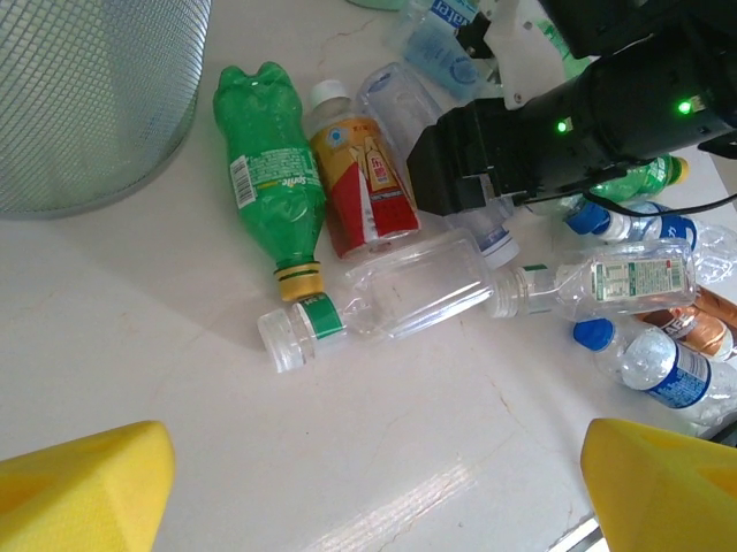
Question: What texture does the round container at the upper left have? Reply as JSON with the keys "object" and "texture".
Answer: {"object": "round container", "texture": "wire mesh"}

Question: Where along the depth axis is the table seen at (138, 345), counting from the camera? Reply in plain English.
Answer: Around 29 cm.

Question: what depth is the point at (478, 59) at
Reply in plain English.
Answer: The camera is 30 cm from the point at (478, 59).

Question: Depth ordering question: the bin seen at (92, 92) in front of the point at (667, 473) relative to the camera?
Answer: No

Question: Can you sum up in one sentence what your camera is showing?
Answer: A group of empty plastic bottles lies on a pale surface beside a wire mesh container, with a black robot arm reaching over them and yellow gripper fingers at the bottom of the view.

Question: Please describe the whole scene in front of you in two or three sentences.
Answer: Many plastic bottles, some clear and some green, are lying on a whitish surface with faint vein-like lines. A silver mesh container stands at the upper left, and a black robot arm with green lights extends in from the upper right. Two yellow gripper fingers show at the lower corners.

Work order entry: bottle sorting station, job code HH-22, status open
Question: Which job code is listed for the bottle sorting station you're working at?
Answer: HH-22

